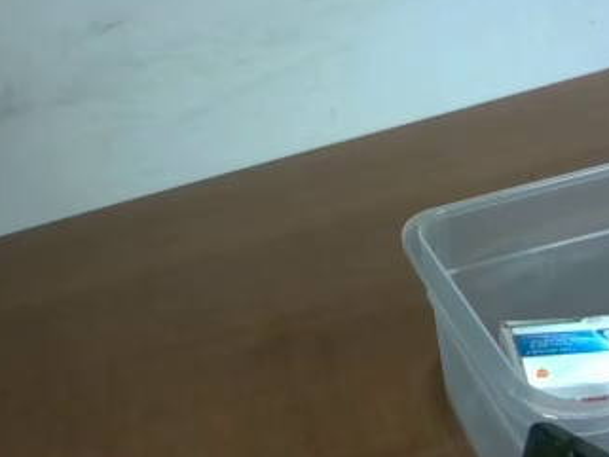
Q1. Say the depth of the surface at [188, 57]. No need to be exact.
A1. Approximately 57 cm

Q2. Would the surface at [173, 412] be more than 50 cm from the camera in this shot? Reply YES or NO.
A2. NO

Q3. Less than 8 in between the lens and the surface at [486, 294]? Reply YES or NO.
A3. NO

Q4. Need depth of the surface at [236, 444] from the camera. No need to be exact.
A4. Approximately 32 cm

